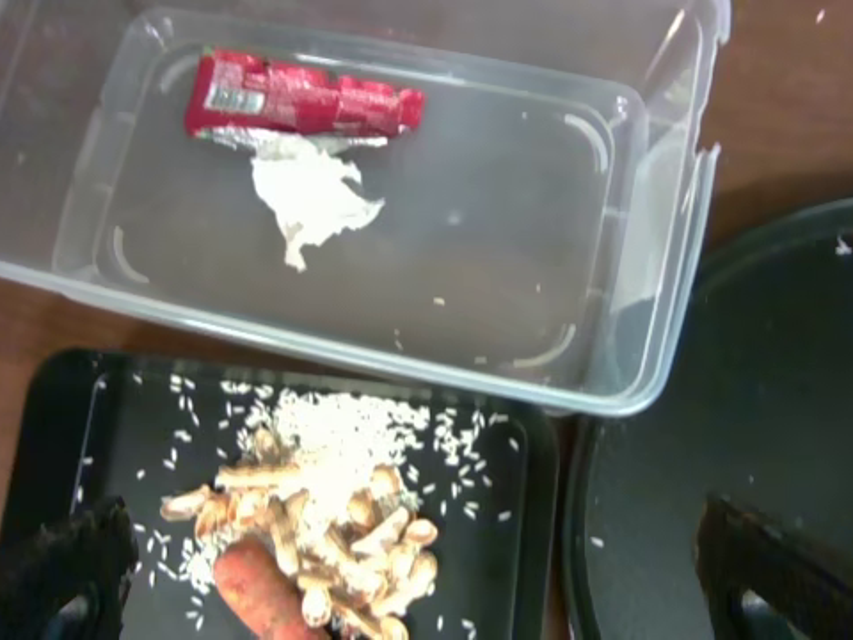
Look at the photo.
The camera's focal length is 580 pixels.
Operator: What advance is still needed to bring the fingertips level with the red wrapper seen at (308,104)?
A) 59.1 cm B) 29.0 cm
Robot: B
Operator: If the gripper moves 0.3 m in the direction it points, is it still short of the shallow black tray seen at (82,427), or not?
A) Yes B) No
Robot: B
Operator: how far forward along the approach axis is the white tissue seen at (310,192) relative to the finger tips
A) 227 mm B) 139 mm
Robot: A
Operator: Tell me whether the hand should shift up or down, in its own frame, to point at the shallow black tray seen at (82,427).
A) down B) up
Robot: A
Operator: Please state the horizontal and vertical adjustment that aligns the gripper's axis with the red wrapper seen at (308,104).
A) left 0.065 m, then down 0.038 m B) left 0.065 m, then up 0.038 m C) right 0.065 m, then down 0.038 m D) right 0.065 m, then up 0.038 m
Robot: B
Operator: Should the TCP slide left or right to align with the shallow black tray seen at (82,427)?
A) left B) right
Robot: A
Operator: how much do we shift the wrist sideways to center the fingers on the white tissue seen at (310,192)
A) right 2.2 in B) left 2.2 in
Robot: B
